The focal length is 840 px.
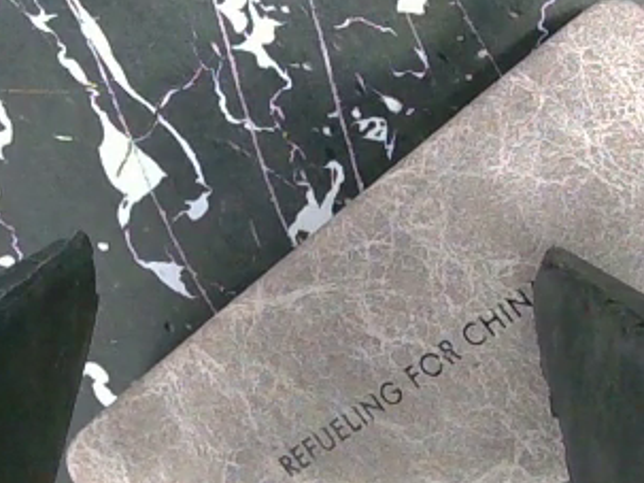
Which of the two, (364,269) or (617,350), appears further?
(364,269)

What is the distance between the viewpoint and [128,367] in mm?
225

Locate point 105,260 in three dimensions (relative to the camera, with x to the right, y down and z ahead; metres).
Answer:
(-0.056, 0.005, 0.216)

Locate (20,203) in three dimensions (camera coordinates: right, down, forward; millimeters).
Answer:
(-78, -10, 215)

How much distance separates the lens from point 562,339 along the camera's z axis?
0.132 meters

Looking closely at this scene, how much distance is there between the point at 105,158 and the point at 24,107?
0.080 ft

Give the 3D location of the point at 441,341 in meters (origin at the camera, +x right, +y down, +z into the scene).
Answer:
(0.023, 0.019, 0.164)

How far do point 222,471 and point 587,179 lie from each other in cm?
9.7

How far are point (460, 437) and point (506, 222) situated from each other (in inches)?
1.70

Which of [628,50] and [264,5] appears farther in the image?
[264,5]

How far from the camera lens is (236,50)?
0.192 meters

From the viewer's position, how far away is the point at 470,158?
155mm

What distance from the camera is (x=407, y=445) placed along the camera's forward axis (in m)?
0.170

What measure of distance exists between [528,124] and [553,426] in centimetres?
5.7

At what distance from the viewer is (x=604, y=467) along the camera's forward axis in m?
0.113

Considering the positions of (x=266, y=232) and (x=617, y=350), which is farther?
(x=266, y=232)

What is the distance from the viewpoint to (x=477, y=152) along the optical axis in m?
0.155

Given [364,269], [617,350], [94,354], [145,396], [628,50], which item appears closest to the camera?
[617,350]

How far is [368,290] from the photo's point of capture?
166 millimetres

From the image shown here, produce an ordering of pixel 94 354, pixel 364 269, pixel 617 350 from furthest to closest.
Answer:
pixel 94 354
pixel 364 269
pixel 617 350

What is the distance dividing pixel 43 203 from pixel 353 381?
9.7 centimetres

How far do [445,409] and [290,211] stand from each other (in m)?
0.062

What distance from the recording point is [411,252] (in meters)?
0.162
